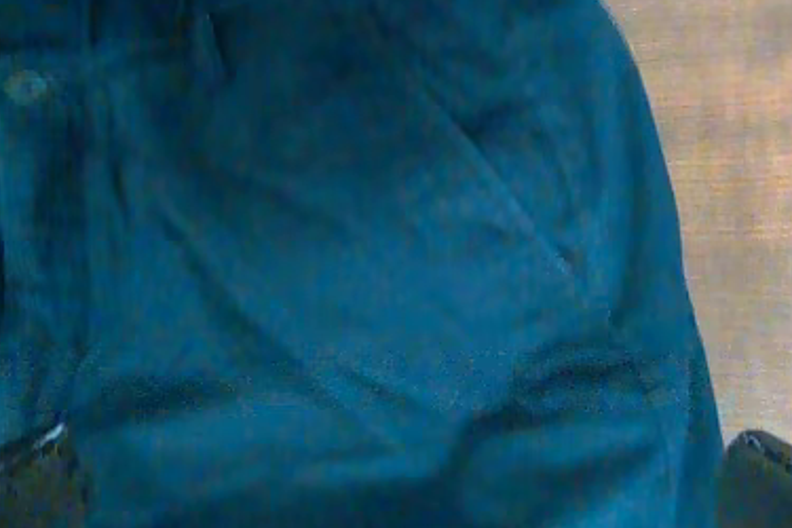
> The gripper must shift which way to line up with the button at (26, 87), left or right?
left
> please estimate depth for the button at (26, 87)
Roughly is fine. Spell it out.
three hundred seventeen millimetres
